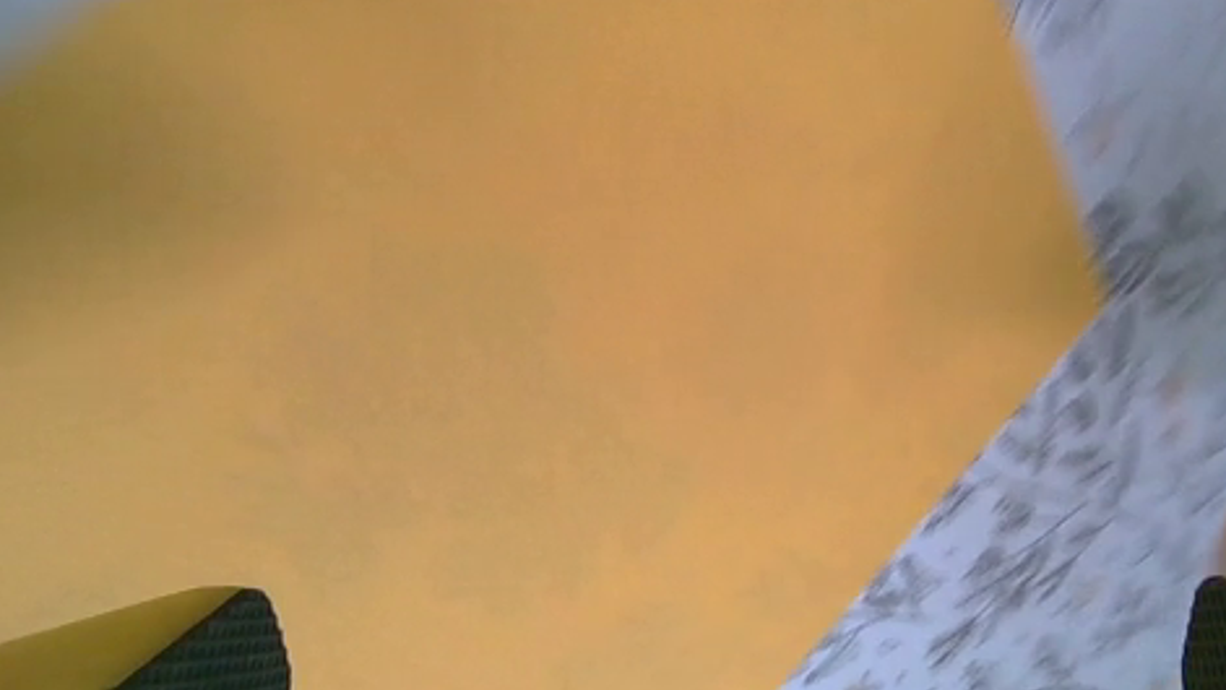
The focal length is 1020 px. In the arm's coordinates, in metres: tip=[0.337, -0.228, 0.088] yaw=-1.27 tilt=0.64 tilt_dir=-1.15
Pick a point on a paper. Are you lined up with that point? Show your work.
Paper: pixel (537, 246)
Spot straight below the gripper: (426, 343)
Offset right in the image ≈ 0.019 m
Offset up in the image ≈ 0.011 m
Image right, in the arm's axes = (cos(yaw), sin(yaw)) = (cos(-1.27), sin(-1.27)) = (0.296, -0.955)
Image up, in the arm's axes = (-sin(yaw), cos(yaw)) = (0.955, 0.296)
Move = offset right × image right + offset up × image up = 0.019 × (0.296, -0.955) + 0.011 × (0.955, 0.296) = (0.016, -0.015) m
New position = tip + move = (0.337, -0.228) + (0.016, -0.015) = (0.353, -0.243) m
Length of the move = √(0.016² + (-0.015)²) = 0.022 m
Lined up (within 0.02 m)? 0.022 ≥ 0.02, so no
